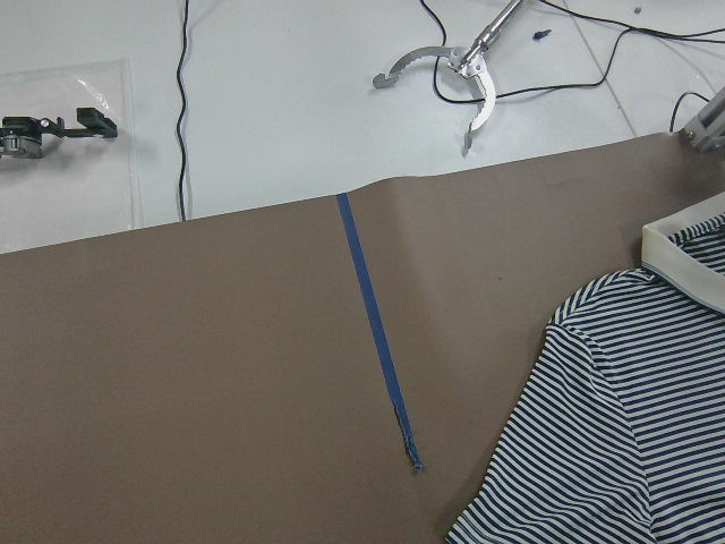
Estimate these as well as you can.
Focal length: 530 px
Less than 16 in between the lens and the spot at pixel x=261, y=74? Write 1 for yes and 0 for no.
0
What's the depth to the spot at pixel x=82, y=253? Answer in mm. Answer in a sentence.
The spot at pixel x=82, y=253 appears at a camera distance of 459 mm.
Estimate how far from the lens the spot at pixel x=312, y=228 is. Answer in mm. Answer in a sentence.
The spot at pixel x=312, y=228 appears at a camera distance of 482 mm.
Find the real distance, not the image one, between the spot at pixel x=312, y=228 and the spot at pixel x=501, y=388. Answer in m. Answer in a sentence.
The vector from the spot at pixel x=312, y=228 to the spot at pixel x=501, y=388 has a length of 0.216 m.
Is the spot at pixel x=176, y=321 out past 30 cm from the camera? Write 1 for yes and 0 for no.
1
